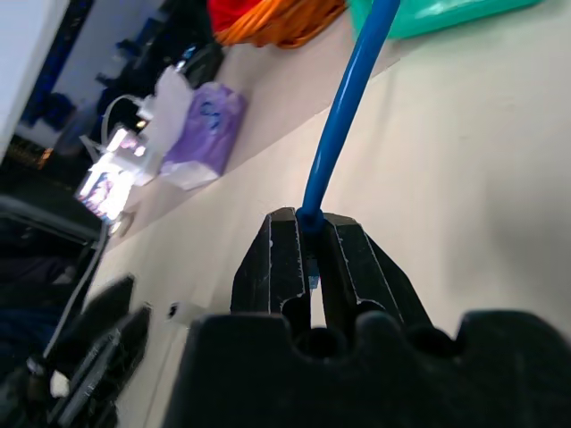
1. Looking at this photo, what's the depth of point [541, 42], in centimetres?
approximately 18.5 centimetres
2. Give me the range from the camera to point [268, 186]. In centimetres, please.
approximately 33.0 centimetres
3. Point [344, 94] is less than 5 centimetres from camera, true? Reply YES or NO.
NO
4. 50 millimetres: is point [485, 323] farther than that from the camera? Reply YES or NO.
YES
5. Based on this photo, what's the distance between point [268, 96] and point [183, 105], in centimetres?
approximately 11.4 centimetres
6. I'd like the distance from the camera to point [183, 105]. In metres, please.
approximately 0.453 metres
